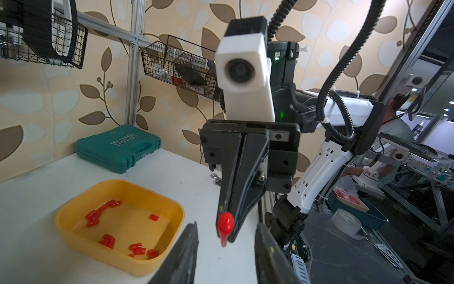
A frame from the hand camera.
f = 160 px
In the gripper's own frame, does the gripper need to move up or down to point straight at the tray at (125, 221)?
Down
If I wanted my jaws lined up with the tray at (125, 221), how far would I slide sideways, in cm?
Left 26 cm
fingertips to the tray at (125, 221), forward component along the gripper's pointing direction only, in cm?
About 22 cm
